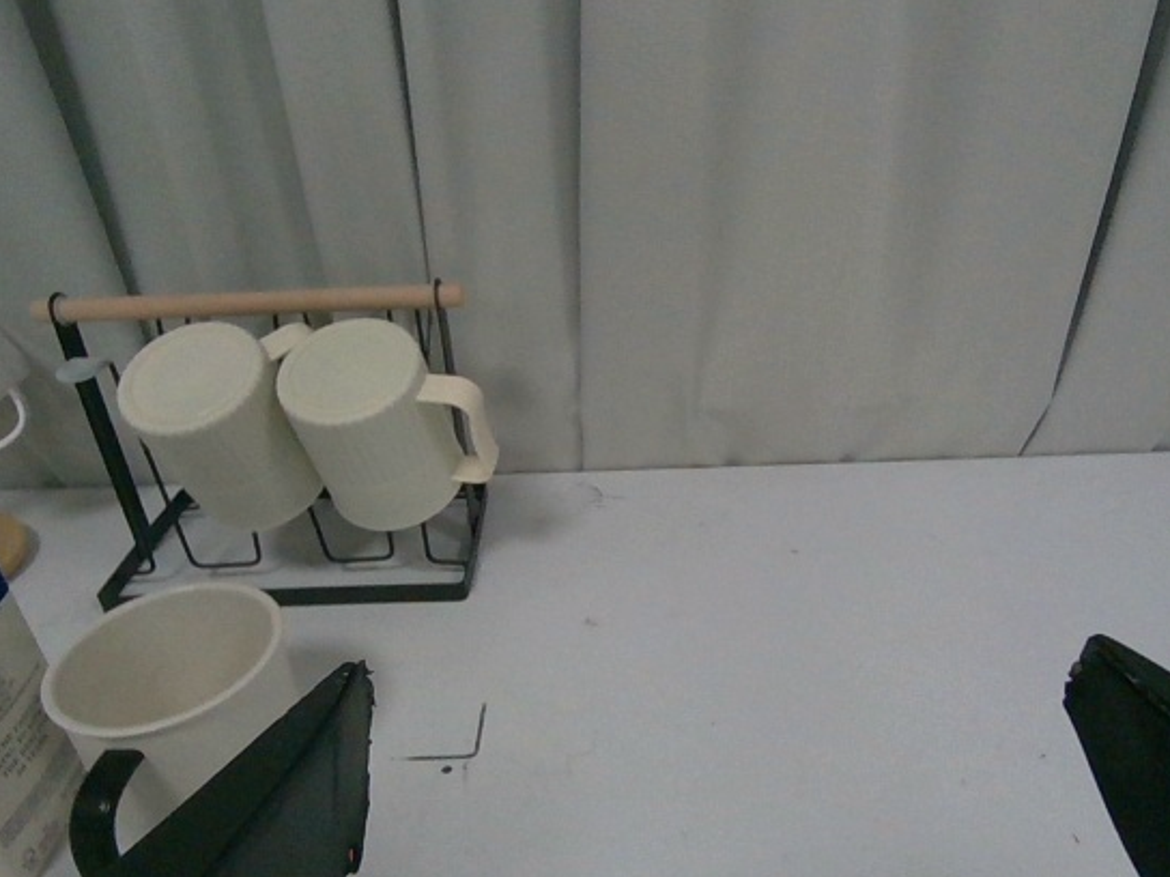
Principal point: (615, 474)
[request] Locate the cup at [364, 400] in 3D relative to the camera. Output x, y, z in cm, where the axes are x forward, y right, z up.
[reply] (42.5, -12.5, 3.7)
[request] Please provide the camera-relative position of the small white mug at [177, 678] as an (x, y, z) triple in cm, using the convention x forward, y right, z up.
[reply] (39.9, -20.6, -9.6)
